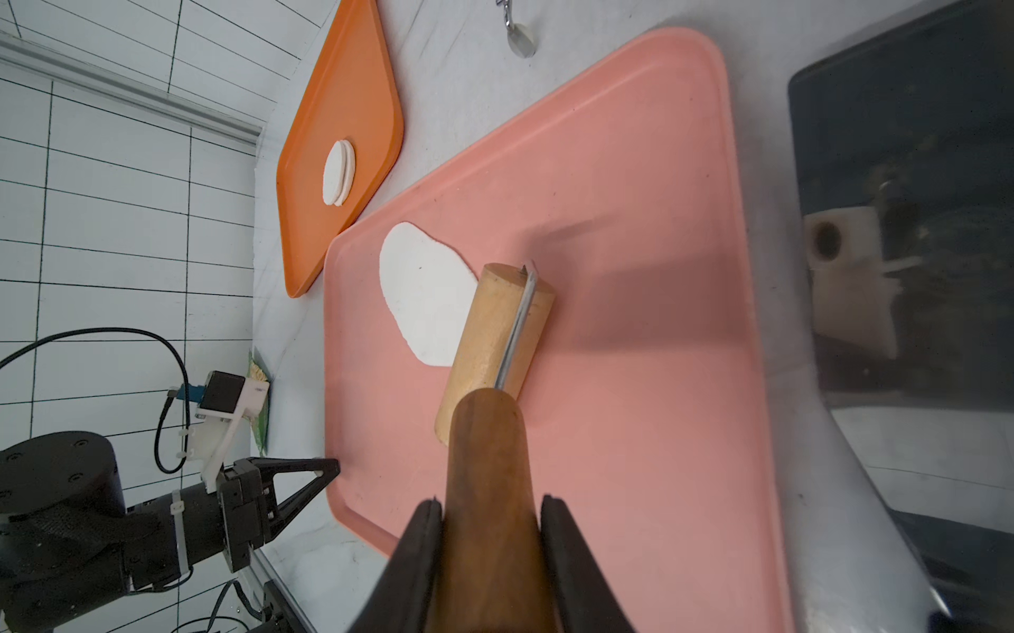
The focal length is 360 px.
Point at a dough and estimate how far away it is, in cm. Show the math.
Location: (428, 280)
Edge pixels: (406, 340), (437, 241)
Apparent span = √((437 - 406)² + (340 - 241)²) = 104 px
Physical span ≈ 7.8 cm
Depth = focal length × physical span / apparent span = 360 × 7.8 / 104 = 27.0 cm
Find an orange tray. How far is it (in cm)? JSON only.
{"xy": [350, 106], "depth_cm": 37.5}
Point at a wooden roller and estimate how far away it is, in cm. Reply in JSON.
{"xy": [501, 282], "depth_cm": 16.7}
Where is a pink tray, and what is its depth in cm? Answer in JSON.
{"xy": [600, 188], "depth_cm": 17.4}
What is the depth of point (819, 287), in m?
0.116
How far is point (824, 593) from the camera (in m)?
0.115
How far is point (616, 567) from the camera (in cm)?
16.2
